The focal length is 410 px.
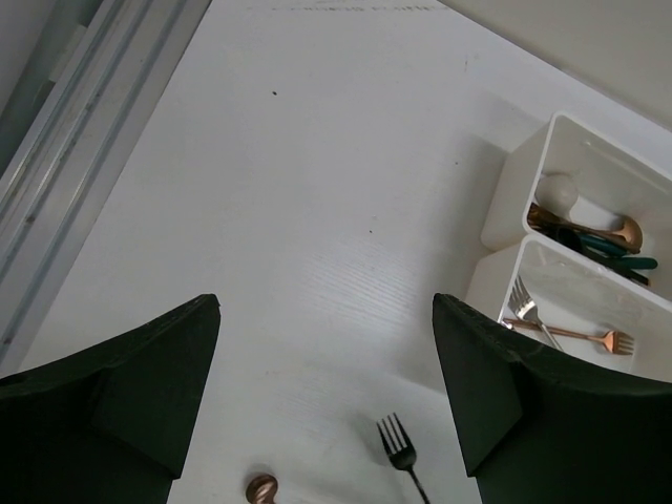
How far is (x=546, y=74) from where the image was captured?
0.530m

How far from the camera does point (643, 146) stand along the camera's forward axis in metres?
0.552

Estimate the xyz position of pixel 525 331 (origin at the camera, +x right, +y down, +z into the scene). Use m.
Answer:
(0.206, 0.081, 0.452)

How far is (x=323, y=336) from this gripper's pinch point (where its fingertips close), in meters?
0.266

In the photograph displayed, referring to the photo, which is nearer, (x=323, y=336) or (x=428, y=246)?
(x=323, y=336)

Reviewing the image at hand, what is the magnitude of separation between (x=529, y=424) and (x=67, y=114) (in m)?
0.473

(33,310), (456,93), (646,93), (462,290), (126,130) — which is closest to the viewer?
(33,310)

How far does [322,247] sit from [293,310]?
0.231 ft

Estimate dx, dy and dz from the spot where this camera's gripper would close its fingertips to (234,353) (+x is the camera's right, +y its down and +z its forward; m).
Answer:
(-0.092, 0.073, 0.236)

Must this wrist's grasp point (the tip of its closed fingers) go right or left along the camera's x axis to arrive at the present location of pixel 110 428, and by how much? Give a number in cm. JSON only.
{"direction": "left", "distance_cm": 3.9}

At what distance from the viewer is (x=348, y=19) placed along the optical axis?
0.470 m

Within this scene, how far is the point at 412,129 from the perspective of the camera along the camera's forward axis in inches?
18.42

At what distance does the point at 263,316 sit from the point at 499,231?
25.3 centimetres

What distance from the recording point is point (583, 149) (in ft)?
1.442

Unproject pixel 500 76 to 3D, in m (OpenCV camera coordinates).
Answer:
(0.202, -0.228, 0.511)

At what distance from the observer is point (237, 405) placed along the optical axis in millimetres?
379

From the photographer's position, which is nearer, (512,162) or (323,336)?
(323,336)

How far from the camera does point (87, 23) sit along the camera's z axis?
427 mm

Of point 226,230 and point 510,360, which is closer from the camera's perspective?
point 510,360

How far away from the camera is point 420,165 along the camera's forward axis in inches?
18.24

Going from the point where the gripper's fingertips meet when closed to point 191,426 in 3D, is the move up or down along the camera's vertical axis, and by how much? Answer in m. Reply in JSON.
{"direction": "down", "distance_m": 0.035}

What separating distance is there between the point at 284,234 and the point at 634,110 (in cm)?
51.7

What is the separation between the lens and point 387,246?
1.440ft

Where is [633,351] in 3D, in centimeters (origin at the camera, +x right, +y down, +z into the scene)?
(35.3, 11.2, 48.7)

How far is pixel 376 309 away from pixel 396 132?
0.199 metres

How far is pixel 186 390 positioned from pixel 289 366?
0.936 ft

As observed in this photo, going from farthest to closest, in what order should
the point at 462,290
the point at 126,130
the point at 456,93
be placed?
1. the point at 456,93
2. the point at 462,290
3. the point at 126,130
